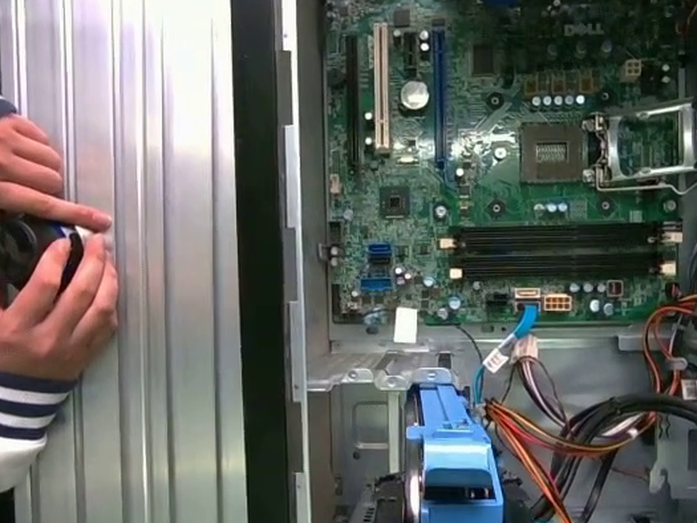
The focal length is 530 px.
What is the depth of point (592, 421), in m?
0.331
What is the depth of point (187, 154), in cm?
40.6
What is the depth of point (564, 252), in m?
0.364
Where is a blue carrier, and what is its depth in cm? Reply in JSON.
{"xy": [456, 511], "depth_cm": 13.4}
